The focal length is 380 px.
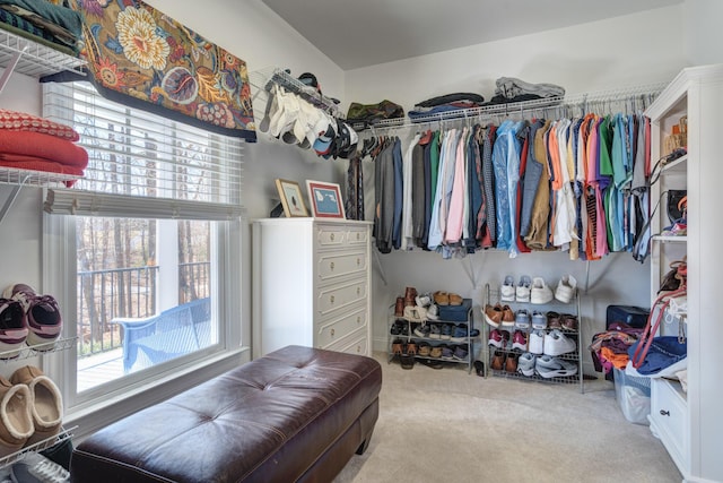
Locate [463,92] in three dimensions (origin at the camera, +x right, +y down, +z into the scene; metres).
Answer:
(0.86, -1.25, 3.15)

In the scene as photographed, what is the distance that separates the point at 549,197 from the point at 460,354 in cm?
137

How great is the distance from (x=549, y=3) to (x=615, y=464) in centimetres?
275

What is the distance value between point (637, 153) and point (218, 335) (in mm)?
2662

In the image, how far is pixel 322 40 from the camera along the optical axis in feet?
9.79

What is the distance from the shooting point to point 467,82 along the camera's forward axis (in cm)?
314

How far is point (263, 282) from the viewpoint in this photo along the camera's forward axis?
7.62 feet

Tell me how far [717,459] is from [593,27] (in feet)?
9.08

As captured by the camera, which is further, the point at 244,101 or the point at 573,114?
the point at 573,114

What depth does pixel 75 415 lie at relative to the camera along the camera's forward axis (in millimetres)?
1418

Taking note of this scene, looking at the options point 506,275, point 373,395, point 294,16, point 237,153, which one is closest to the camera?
point 373,395

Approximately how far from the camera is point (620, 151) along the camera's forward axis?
7.39ft

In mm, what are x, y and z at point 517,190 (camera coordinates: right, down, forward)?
(1048, -341, 2514)

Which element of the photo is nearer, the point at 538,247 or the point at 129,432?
the point at 129,432

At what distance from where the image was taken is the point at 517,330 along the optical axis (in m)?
2.86

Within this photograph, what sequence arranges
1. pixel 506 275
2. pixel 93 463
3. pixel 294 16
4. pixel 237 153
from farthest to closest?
1. pixel 506 275
2. pixel 294 16
3. pixel 237 153
4. pixel 93 463

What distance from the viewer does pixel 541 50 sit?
2906 mm

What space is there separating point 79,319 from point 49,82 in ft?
2.94

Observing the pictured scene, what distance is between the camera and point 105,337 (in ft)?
5.31

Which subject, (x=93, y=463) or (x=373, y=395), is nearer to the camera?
(x=93, y=463)

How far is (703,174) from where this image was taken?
5.06 feet

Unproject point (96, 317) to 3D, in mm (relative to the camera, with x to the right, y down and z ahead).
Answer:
(-1118, 319, 1583)

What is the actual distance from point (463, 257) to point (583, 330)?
106cm
